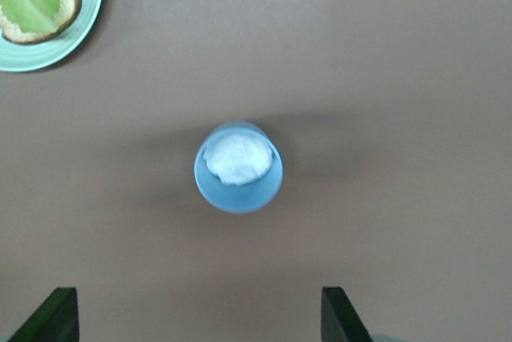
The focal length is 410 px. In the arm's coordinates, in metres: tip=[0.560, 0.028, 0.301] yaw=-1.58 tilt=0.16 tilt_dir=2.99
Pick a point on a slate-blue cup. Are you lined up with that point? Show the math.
Slate-blue cup: pixel (240, 191)
Where the gripper would land: (222, 134)
Gap right in the image ~ 0.018 m
Gap up in the image ~ -0.059 m
Image right, in the arm's axes = (cos(yaw), sin(yaw)) = (cos(-1.58), sin(-1.58)) = (-0.009, -1.000)
Image up, in the arm's axes = (-sin(yaw), cos(yaw)) = (1.000, -0.009)
Move = gap right * image right + gap up * image up = 0.018 * (-0.009, -1.000) + (-0.059) * (1.000, -0.009) = (-0.059, -0.017) m
Target = tip + move = (0.560, 0.028) + (-0.059, -0.017) = (0.501, 0.011) m
Length of the move = sqrt((-0.059)**2 + (-0.017)**2) = 0.061 m
Lined up (within 0.02 m)? 0.061 >= 0.02, so no
